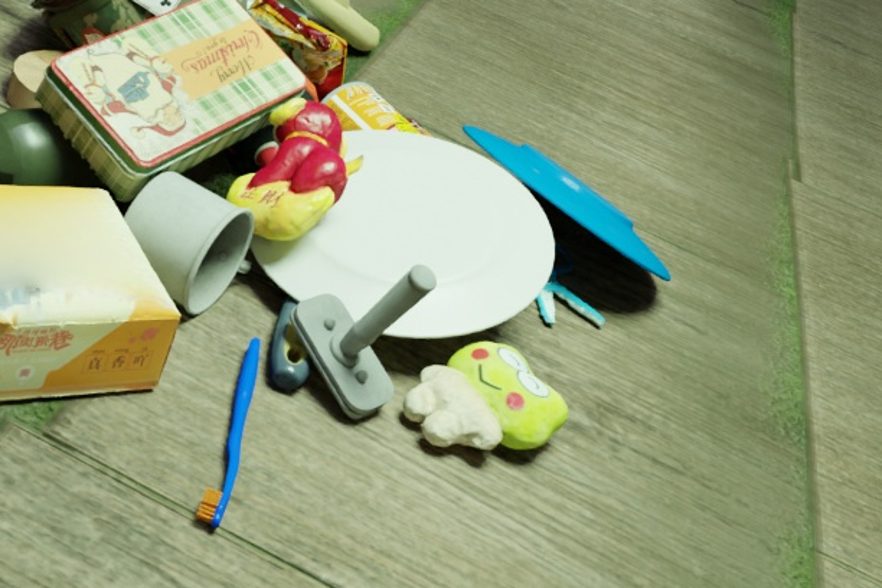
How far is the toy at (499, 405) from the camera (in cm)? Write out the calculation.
Opposite edges: (402, 408), (568, 408)
Physical size parallel to the image plane ≈ 11.6 cm
Size in pixels = 568 - 402 = 166 px
Focal length ≈ 1320 px
Depth = focal length · physical size / size in pixels = 1320 · 11.6 / 166 = 92.2 cm
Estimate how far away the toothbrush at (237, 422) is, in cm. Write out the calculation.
Opposite edges: (261, 341), (206, 525)
Physical size parallel to the image plane ≈ 12.3 cm
Size in pixels = √((261 - 206)² + (525 - 341)²) = 192 px
Depth = focal length · physical size / size in pixels = 1320 · 12.3 / 192 = 84.6 cm
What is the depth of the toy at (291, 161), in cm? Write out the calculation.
Opposite edges: (332, 109), (257, 237)
Physical size parallel to the image plane ≈ 11.2 cm
Size in pixels = √((332 - 257)² + (237 - 109)²) = 148 px
Depth = focal length · physical size / size in pixels = 1320 · 11.2 / 148 = 99.9 cm
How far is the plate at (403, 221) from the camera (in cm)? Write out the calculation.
Opposite edges: (253, 239), (554, 239)
Physical size parallel to the image plane ≈ 23.5 cm
Size in pixels = 554 - 253 = 301 px
Depth = focal length · physical size / size in pixels = 1320 · 23.5 / 301 = 103.1 cm
